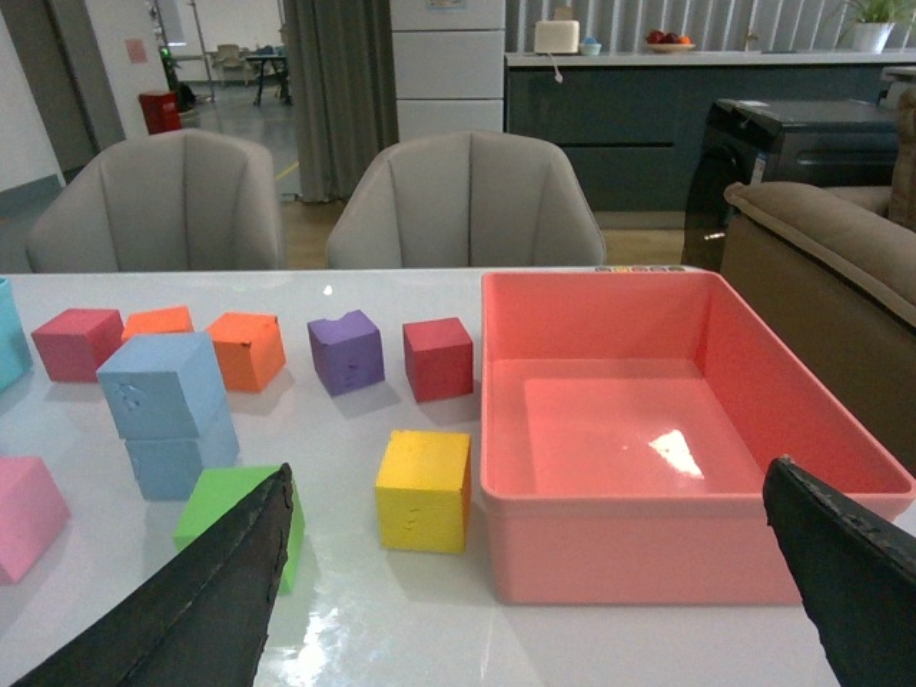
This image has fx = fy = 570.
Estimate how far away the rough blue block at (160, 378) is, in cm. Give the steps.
True size ≈ 7.9 cm
Edges: (159, 334), (163, 437)
Size in pixels = √((163 - 159)² + (437 - 334)²) = 103 px
Depth = focal length × true size / size in pixels = 570 × 7.9 / 103 = 43.7 cm
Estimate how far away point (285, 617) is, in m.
0.37
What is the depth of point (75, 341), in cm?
59.0
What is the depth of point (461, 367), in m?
0.56
